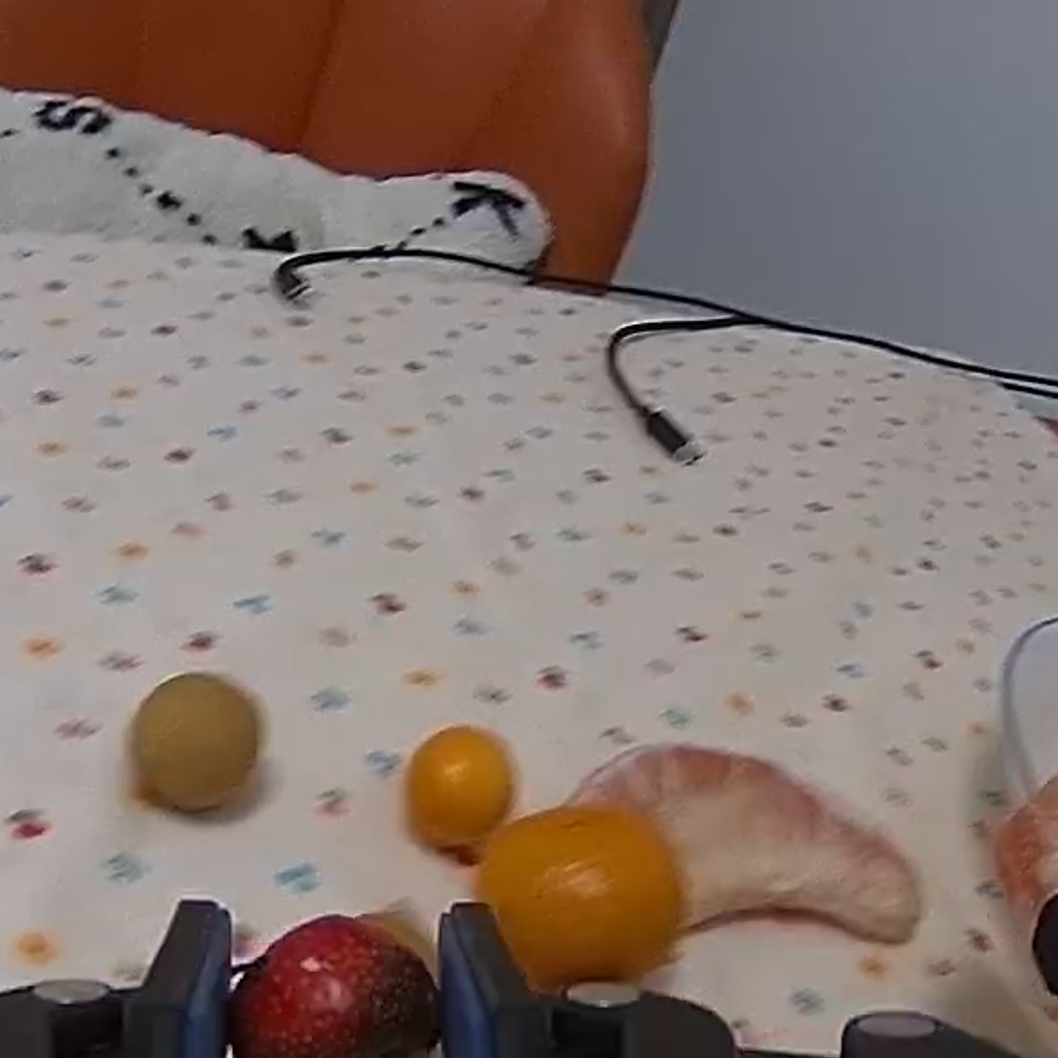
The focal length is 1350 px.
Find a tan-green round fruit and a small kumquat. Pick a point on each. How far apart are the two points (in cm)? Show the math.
Tan-green round fruit: pixel (199, 745), depth ≈ 25.5 cm
Small kumquat: pixel (460, 786), depth ≈ 26.5 cm
Gap in the image plane ≈ 5.2 cm
Depth gap = 26.5 − 25.5 = 1.0 cm
Straight-line distance = √(gap in the image plane² + depth gap²) = √(5.2² + 1.0²) = 5.3 cm
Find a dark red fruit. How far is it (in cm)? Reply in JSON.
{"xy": [330, 1015], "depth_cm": 13.5}
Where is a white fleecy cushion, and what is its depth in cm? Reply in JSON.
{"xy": [177, 164], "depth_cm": 81.6}
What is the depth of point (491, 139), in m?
0.880
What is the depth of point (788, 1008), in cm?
25.7
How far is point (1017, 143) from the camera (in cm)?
117.4
